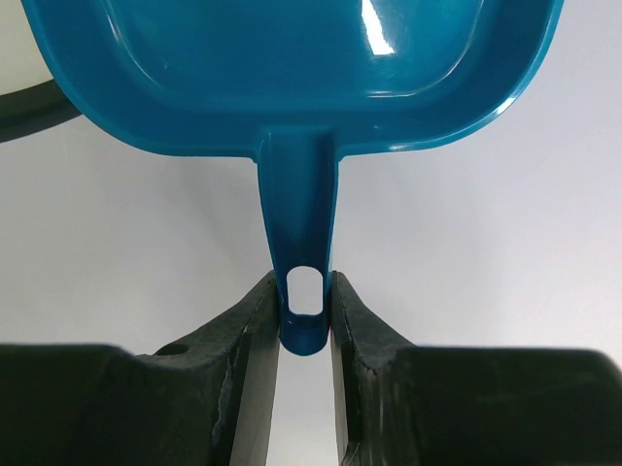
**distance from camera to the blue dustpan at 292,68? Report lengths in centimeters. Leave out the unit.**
10.6

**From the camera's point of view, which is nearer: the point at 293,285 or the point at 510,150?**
point at 293,285

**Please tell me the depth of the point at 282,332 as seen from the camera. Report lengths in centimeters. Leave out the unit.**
8.5

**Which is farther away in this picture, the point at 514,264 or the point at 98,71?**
point at 514,264

